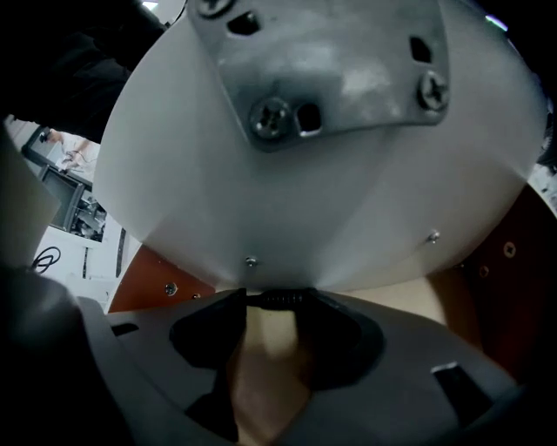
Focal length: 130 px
- viewer distance to the screwdriver at 280,299: 96 mm.
- the spot at pixel 265,307 distance to camera: 98 mm.
- range the screwdriver at 280,299 to the spot at pixel 265,307: 16 mm.
